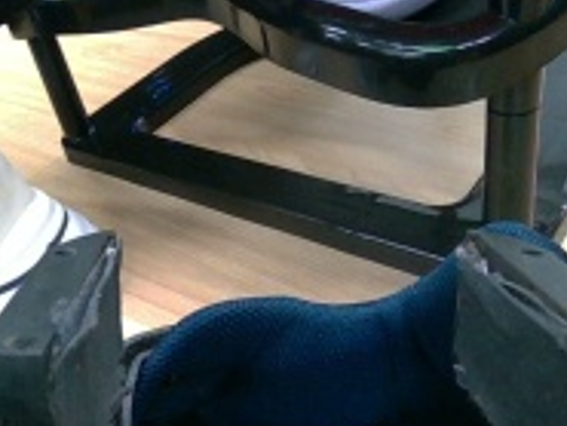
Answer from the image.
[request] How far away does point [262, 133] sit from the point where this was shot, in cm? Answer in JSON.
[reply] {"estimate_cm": 37.1}
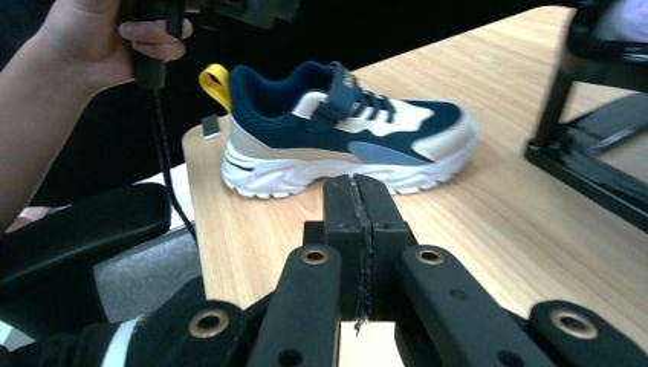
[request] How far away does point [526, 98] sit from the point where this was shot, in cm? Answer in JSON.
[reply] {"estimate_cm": 34.6}
